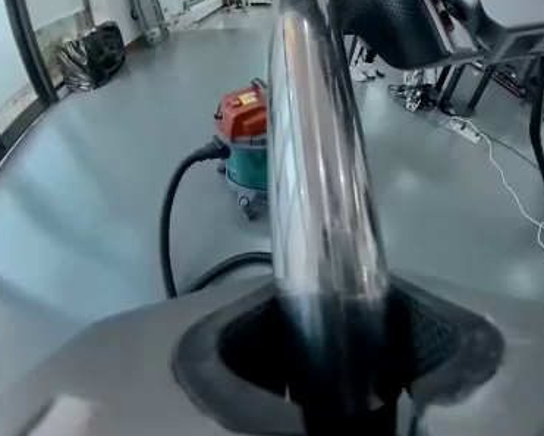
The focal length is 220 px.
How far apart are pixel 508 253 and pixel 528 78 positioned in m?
3.333

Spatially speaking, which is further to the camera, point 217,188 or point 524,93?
point 524,93

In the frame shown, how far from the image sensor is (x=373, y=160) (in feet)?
3.628

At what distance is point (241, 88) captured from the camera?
1.616 metres

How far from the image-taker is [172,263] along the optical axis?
0.895 m

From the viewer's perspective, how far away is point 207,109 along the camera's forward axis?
1.466 meters

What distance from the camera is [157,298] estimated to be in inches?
32.57

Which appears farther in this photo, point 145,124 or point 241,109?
point 145,124

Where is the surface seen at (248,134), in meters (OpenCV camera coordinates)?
(-0.084, -0.263, 0.694)

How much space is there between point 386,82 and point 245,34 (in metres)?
2.282

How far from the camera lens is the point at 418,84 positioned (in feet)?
4.440

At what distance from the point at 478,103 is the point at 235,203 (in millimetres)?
2643

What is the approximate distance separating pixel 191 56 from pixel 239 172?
2.201 meters

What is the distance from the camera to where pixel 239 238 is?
0.933m

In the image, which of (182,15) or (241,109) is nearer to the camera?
(241,109)

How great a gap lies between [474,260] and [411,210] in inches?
15.02

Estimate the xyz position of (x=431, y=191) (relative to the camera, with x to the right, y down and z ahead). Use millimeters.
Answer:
(825, -103, 964)

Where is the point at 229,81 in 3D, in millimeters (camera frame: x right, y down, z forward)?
(-421, -1127, 1707)

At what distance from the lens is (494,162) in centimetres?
103.0

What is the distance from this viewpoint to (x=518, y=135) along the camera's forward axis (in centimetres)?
117.8

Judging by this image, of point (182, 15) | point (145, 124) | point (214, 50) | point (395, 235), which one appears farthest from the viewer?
point (182, 15)

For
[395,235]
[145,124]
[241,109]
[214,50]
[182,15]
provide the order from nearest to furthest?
[241,109] → [395,235] → [145,124] → [214,50] → [182,15]

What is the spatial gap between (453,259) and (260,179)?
0.890 m
